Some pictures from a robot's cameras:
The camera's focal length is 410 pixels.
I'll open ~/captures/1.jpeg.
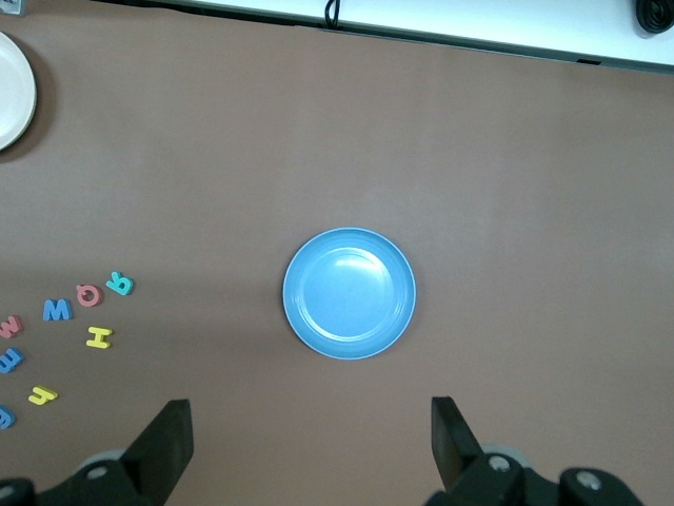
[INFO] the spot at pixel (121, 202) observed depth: 62.3 centimeters
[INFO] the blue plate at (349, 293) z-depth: 62.4 centimeters
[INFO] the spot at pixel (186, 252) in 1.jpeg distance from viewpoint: 62.5 centimeters
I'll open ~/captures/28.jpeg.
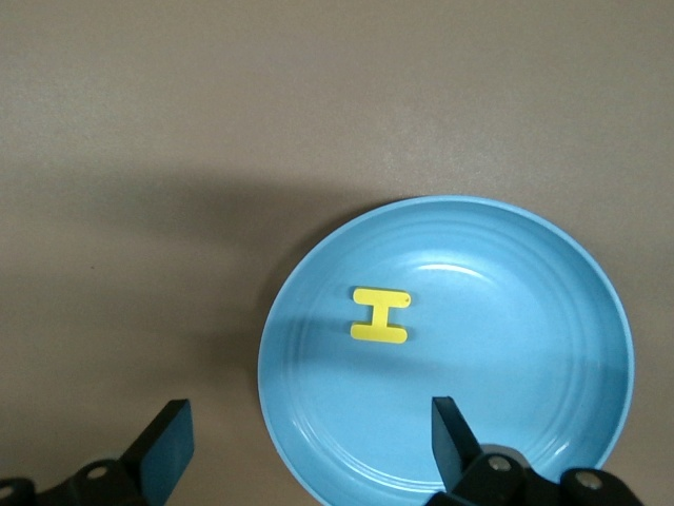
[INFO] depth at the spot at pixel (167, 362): 24.5 centimeters
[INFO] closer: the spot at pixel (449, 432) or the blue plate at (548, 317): the spot at pixel (449, 432)
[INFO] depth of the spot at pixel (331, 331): 23.2 centimeters
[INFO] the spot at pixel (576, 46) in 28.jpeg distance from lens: 21.2 centimeters
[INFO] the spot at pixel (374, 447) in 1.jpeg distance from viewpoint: 63.0 centimeters
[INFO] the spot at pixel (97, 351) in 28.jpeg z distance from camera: 24.6 centimeters
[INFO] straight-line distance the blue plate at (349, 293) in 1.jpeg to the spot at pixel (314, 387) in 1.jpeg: 15.5 centimeters
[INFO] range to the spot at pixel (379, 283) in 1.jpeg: 62.4 centimeters
